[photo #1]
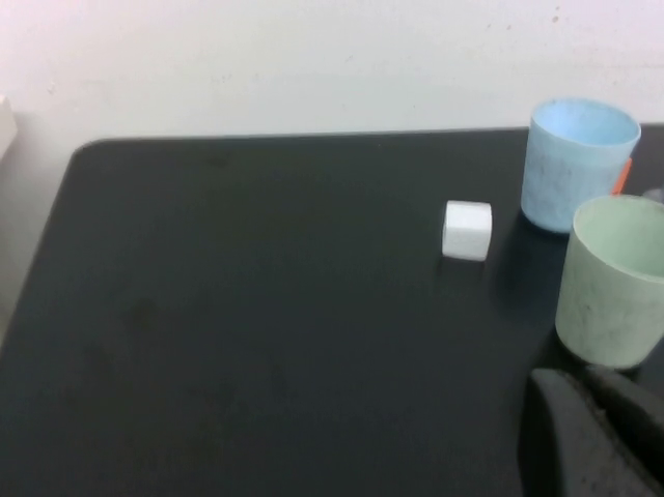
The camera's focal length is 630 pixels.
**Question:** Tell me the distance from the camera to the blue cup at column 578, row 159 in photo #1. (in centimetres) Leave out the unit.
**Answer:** 46.2

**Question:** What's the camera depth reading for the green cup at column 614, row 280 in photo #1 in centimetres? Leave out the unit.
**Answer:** 36.6

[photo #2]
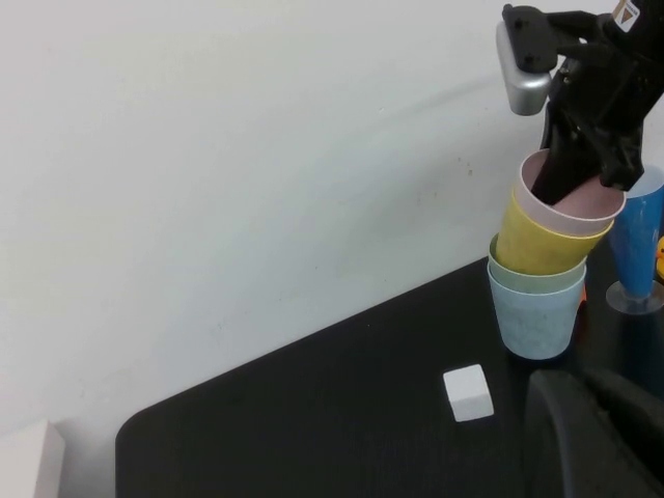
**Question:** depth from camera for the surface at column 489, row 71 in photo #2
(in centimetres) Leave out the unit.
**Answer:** 62.9

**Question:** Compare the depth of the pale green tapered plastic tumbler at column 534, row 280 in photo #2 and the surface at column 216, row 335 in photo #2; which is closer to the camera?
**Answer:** pale green tapered plastic tumbler at column 534, row 280 in photo #2

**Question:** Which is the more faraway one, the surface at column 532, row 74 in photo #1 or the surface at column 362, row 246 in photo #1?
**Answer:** surface at column 532, row 74 in photo #1

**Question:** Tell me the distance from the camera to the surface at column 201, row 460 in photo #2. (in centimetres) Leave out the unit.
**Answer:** 59.5

